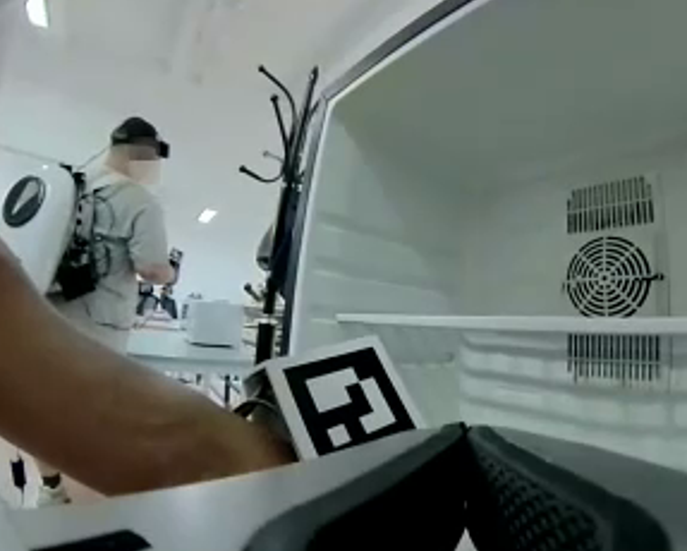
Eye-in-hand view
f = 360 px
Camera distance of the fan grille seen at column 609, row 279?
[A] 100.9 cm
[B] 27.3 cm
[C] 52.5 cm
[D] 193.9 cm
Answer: B
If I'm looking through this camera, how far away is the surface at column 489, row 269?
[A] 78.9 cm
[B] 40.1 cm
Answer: B
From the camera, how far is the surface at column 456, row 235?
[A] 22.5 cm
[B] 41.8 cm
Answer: B
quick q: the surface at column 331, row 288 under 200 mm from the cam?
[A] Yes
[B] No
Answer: B
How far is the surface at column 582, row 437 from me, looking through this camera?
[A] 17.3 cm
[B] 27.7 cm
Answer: B
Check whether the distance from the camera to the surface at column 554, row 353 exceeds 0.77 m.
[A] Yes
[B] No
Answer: B
